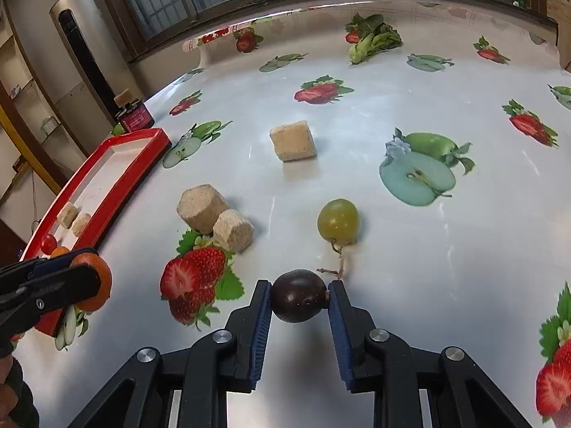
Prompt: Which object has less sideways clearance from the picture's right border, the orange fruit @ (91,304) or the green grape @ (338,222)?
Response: the green grape

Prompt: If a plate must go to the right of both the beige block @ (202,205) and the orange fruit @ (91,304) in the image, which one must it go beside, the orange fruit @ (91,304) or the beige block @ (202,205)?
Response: the beige block

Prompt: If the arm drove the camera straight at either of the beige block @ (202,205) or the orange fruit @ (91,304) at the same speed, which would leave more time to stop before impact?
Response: the beige block

